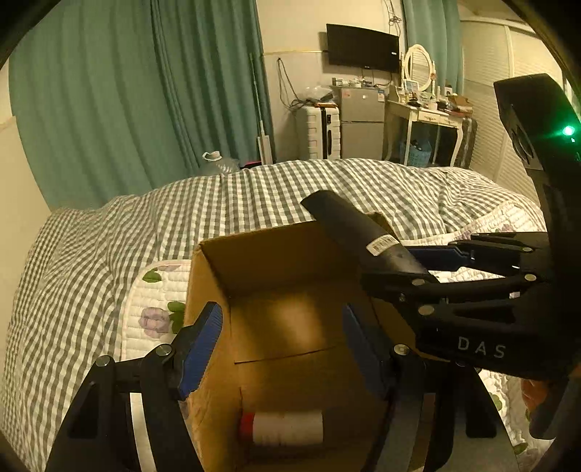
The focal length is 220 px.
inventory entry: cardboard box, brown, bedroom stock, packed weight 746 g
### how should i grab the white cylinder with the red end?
grip it gently around its middle

### distance camera the open cardboard box near (287, 254)
About 22.7 cm.

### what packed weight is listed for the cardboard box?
the packed weight is listed as 746 g.

### Which one is closer up, the red cap near (247, 426) or the grey checked cover near (254, 196)?
The red cap.

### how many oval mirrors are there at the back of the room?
there's one oval mirror.

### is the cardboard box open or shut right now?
it's open at the top

### quick check: pixel (217, 288) or pixel (149, 174) closer to cam?
Pixel (217, 288).

### Which object has the greater depth, pixel (259, 312) or pixel (369, 422)?
Pixel (259, 312).

